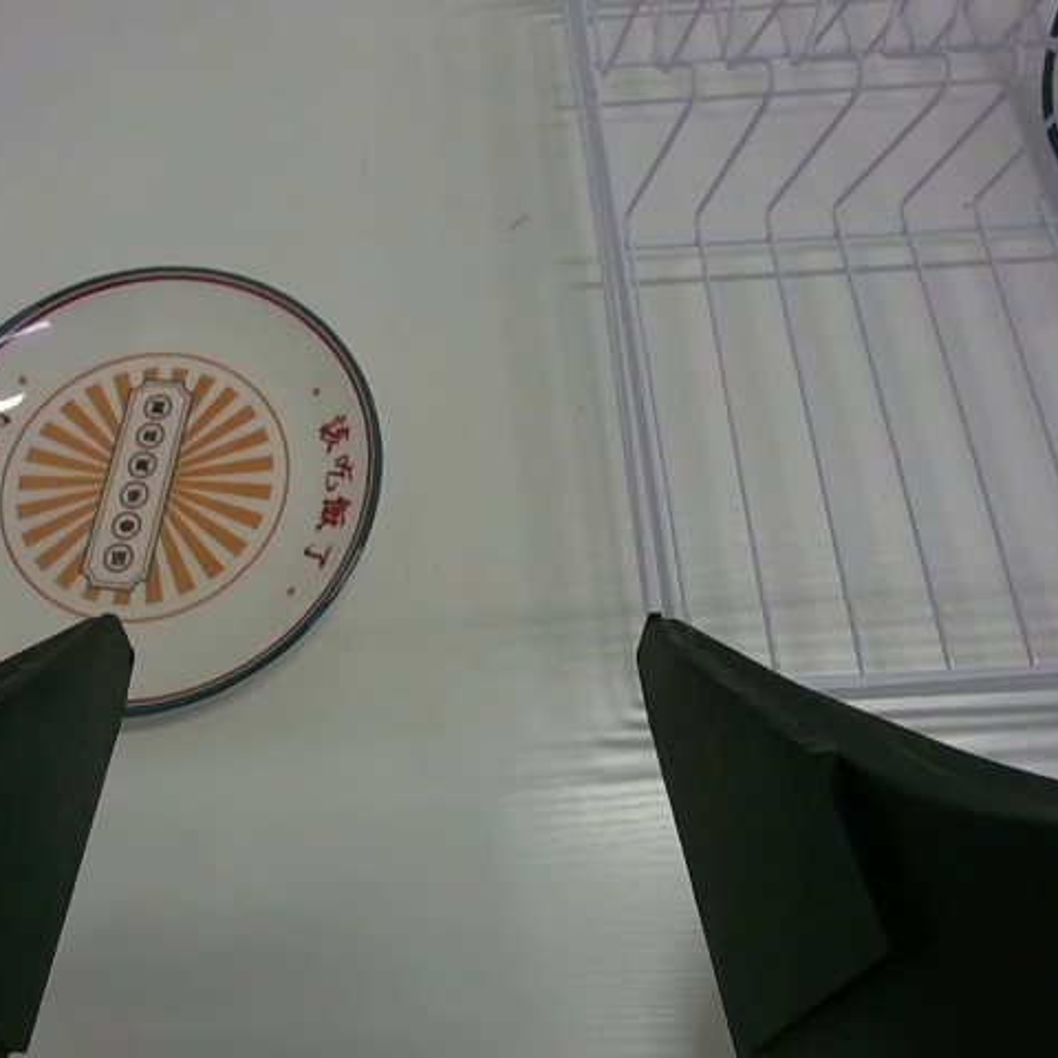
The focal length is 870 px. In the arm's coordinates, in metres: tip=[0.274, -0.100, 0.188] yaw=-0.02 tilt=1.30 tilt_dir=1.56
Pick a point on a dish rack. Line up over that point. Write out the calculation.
Dish rack: pixel (858, 221)
Going straight down, the gripper lands at: (414, 787)
Gap right in the picture ~ 0.213 m
Gap up in the picture ~ 0.251 m
Picture right, in the arm's axes = (cos(yaw), sin(yaw)) = (cos(-0.02), sin(-0.02)) = (1.000, -0.020)
Picture up, in the arm's axes = (-sin(yaw), cos(yaw)) = (0.020, 1.000)
Move = gap right * picture right + gap up * picture up = 0.213 * (1.000, -0.020) + 0.251 * (0.020, 1.000) = (0.218, 0.247) m
New position = tip + move = (0.274, -0.100) + (0.218, 0.247) = (0.492, 0.147) m
Length of the move = sqrt(0.218**2 + 0.247**2) = 0.329 m
Lined up to begin with (within 0.02 m)? 0.329 >= 0.02, so no
